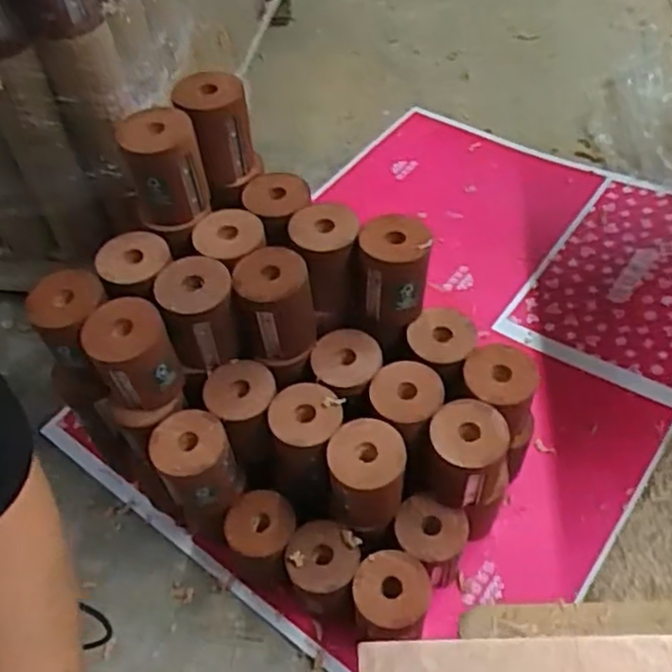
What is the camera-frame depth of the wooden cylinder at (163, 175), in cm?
75.5
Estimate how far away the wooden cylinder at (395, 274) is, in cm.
78.7
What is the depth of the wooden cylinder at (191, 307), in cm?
76.4
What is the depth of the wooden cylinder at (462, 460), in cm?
74.1
